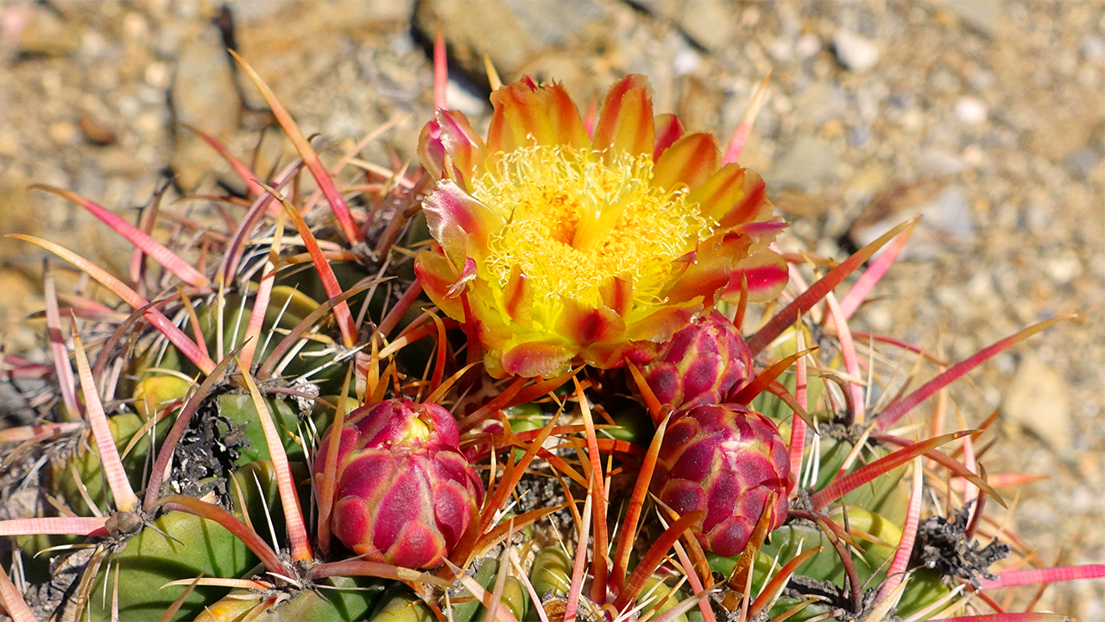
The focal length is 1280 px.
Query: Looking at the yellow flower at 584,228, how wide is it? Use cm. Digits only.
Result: 5.5
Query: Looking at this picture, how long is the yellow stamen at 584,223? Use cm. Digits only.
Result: 3.9
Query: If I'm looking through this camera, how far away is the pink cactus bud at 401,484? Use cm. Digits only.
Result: 17.3
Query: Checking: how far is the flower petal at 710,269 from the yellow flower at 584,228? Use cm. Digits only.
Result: 2.8
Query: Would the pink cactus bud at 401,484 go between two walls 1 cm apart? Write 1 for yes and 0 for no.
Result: 0
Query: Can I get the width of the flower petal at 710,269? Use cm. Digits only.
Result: 0.8
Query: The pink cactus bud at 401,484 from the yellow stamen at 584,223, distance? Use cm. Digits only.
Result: 5.8
